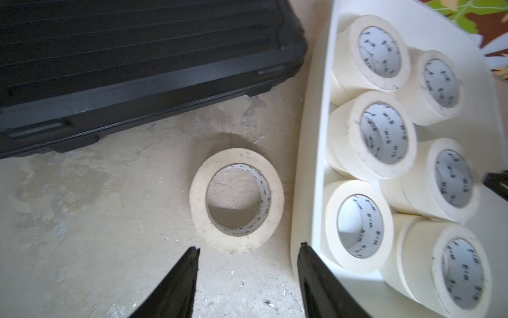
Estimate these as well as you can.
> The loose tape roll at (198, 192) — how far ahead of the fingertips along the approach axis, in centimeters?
10.1 centimeters forward.
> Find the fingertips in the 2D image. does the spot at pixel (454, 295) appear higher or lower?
The spot at pixel (454, 295) is lower in the 2D image.
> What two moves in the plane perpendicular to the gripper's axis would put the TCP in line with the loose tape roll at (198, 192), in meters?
You'd move 0.061 meters left and 0.037 meters down.
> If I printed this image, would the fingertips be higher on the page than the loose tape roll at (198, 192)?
No.
